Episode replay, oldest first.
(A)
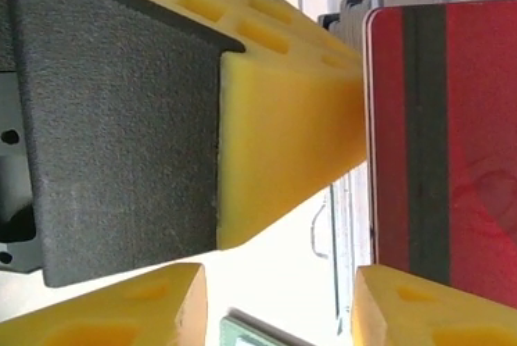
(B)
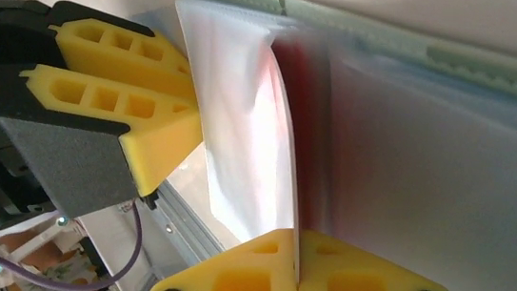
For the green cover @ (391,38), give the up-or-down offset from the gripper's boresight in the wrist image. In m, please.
Up 0.051 m
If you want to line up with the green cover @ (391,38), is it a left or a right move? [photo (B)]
Right
